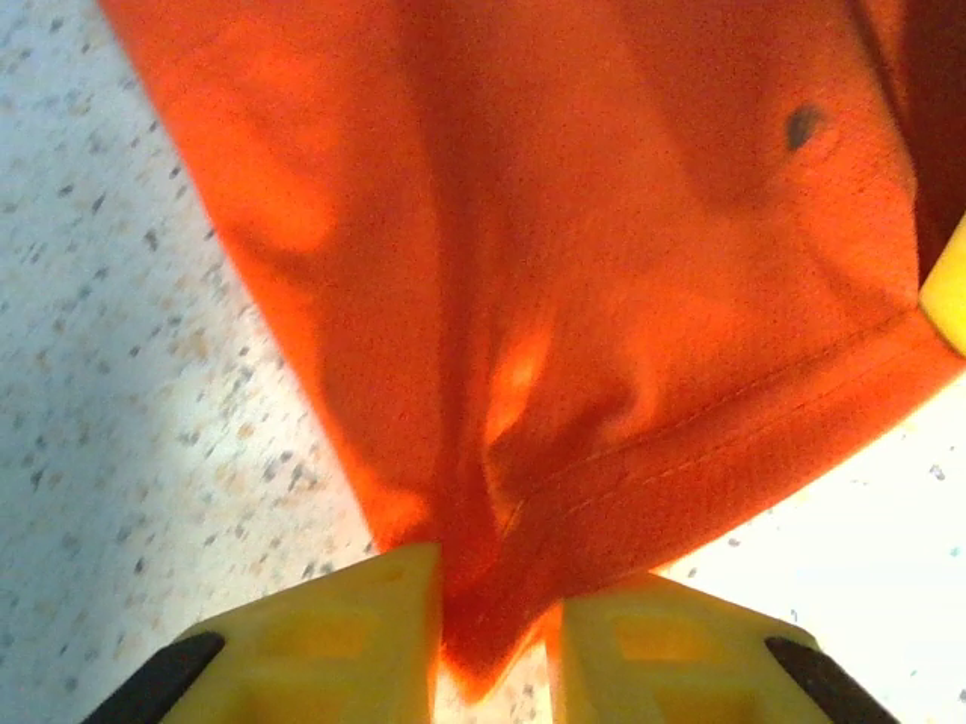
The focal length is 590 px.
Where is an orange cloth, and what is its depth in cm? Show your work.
Location: (575, 255)
Edge pixels: (284, 350), (867, 52)
Size in the image = sqrt((867 - 284)^2 + (350 - 52)^2) = 655 px
Real size ≈ 12.8 cm
Depth = focal length * real size / size in the image = 590 * 12.8 / 655 = 11.5 cm
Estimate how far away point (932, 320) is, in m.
0.105
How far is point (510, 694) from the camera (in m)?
0.108
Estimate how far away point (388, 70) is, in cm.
11.9
